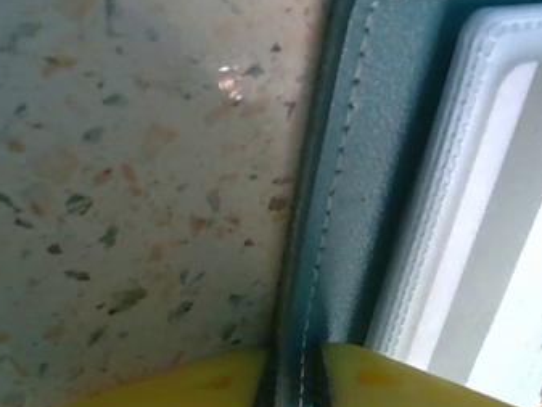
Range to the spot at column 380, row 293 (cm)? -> Somewhere near 8.9 cm.
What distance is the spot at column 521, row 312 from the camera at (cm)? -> Close to 10.7 cm.
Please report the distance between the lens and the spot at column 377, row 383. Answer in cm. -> Close to 7.7 cm.
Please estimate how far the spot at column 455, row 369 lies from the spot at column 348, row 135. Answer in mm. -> Best guess: 54 mm.
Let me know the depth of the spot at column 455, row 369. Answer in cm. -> Approximately 10.6 cm.
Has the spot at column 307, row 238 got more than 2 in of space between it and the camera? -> yes
